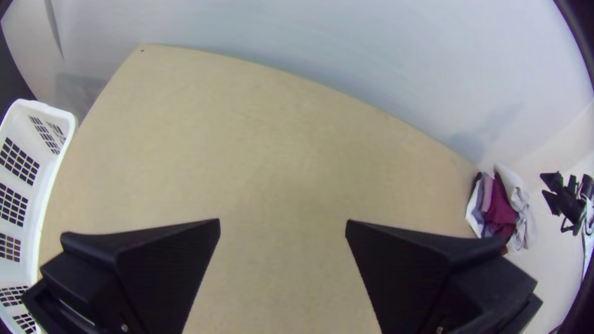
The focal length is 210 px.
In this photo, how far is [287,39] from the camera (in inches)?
14.35

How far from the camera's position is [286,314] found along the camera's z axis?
0.805 feet

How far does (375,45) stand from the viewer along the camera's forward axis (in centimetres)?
34.4

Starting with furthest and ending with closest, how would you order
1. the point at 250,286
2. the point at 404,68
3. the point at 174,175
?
the point at 404,68, the point at 174,175, the point at 250,286

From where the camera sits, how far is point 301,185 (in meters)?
0.326

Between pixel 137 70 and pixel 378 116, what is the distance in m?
0.536

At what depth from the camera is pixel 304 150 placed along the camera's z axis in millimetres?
352

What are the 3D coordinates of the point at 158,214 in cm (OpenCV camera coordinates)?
(-16.7, 5.9, 25.0)

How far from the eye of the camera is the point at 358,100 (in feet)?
1.467

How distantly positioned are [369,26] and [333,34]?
74 mm

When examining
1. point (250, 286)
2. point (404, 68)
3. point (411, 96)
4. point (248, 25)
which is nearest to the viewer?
point (250, 286)

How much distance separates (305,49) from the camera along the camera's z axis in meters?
0.382

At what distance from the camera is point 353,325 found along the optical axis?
258 millimetres

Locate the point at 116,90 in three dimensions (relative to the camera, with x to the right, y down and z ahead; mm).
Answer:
(-314, -153, 294)

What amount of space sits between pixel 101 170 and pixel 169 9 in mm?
327

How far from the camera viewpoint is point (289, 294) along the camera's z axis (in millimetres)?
258

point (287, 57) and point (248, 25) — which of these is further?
point (287, 57)

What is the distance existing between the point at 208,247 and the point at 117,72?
1.468ft

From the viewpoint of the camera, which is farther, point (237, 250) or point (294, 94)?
point (294, 94)

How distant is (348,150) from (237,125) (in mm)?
202

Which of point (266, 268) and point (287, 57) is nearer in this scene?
point (266, 268)

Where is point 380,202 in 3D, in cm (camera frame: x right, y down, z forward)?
(18.0, 5.7, 35.7)

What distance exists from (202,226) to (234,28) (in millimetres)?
402
